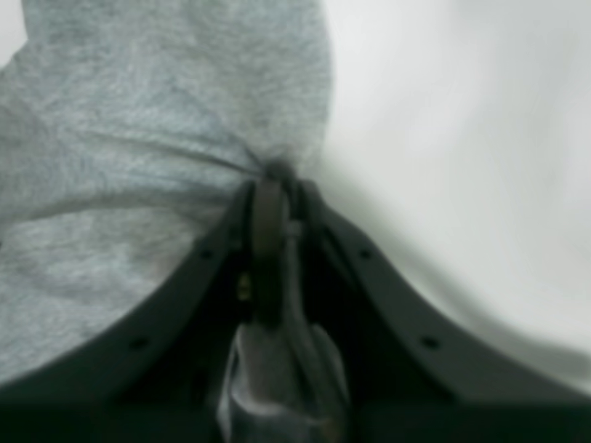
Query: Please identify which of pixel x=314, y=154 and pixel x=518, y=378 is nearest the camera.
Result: pixel x=518, y=378
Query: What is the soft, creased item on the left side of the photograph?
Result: A piece of grey fabric
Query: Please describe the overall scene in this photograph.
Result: The photograph is a close view of creased grey cloth on the left, gathered towards dark gripper parts at the bottom centre. A plain, pale surface fills much of the right side.
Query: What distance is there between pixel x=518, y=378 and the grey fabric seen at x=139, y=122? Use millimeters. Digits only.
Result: 136
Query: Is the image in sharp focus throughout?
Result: No, the image is rather soft and blurry, particularly towards the bottom.
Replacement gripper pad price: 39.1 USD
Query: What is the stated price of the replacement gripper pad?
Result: 39.1 USD
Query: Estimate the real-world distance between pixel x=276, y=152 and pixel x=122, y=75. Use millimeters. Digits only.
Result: 68
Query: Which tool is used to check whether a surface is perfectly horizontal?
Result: A spirit level
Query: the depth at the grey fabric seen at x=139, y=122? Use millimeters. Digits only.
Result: 128
